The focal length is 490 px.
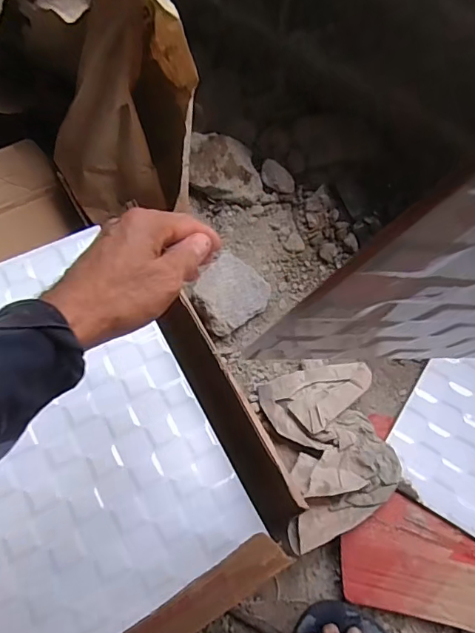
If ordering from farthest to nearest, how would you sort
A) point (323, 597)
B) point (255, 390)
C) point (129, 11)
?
point (255, 390), point (323, 597), point (129, 11)

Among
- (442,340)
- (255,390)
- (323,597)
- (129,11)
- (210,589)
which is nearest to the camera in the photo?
(442,340)

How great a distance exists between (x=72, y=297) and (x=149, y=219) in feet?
0.25

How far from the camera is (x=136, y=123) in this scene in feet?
1.79

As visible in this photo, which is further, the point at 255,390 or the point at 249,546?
the point at 255,390

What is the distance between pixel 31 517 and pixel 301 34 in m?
0.64

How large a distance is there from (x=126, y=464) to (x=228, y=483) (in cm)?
10.4

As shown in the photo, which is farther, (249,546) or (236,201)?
(236,201)

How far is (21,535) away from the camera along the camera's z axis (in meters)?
0.45

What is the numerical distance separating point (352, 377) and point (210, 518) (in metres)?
0.23

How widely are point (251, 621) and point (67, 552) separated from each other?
0.702ft

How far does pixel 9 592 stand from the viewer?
1.429 feet

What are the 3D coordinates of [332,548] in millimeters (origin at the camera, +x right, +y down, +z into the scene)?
(106, 258, 545)

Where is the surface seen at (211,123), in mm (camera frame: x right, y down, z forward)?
(-38, -284, 728)

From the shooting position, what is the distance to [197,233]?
0.37 m

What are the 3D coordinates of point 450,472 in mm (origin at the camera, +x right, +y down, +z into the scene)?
(243, 179, 560)

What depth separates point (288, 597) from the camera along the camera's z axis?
20.98 inches

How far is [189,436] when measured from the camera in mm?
507

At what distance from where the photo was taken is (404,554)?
53.7 centimetres

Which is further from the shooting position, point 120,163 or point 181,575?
point 120,163

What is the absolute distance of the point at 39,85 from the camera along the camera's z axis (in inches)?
25.80

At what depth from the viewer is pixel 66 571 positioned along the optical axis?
450 millimetres

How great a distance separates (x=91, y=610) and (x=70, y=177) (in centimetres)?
47.9
